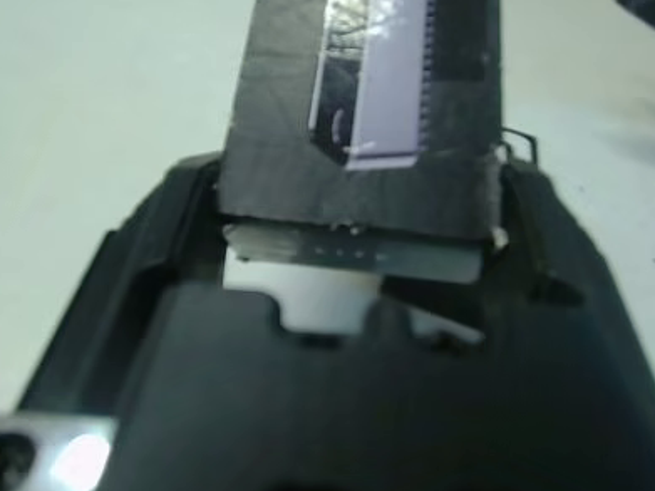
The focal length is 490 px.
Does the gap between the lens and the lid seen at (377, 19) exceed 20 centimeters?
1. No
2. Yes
1

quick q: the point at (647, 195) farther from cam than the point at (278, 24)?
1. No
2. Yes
2

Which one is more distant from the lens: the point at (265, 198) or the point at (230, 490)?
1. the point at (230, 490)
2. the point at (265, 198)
2

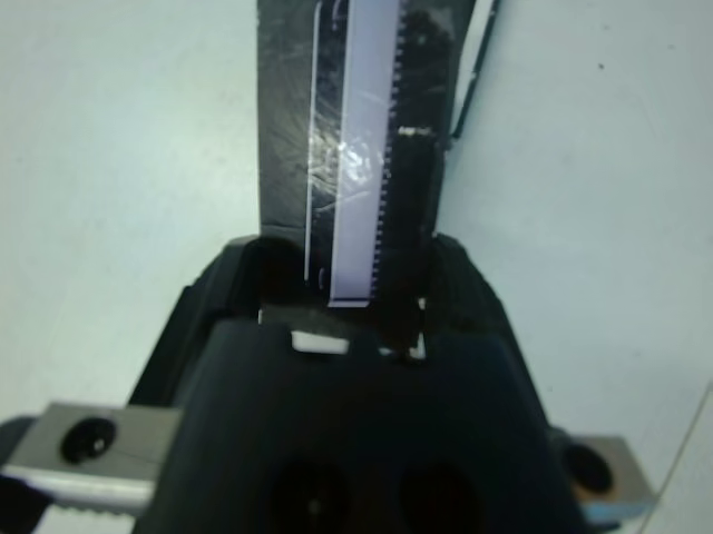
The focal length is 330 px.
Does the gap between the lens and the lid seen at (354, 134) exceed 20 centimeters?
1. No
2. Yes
1

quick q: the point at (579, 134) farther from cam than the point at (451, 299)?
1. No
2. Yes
2

